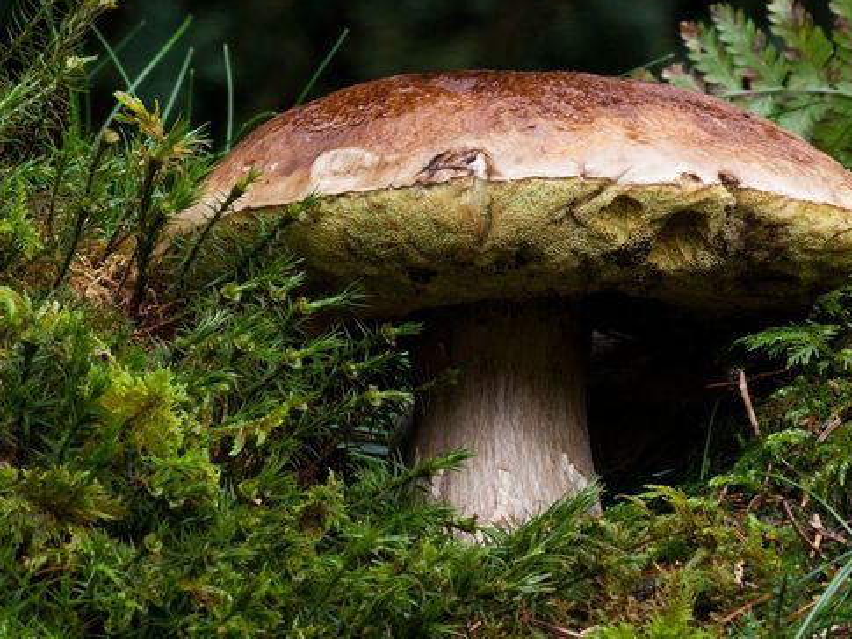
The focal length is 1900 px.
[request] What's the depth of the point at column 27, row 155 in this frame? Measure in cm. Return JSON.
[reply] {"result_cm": 47.9}
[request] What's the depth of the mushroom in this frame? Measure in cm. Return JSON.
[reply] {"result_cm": 42.1}
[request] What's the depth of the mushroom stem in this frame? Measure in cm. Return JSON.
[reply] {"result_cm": 47.8}
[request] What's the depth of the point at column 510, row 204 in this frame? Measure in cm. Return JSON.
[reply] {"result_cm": 41.3}
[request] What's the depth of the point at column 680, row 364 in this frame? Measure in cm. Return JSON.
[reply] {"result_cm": 53.3}
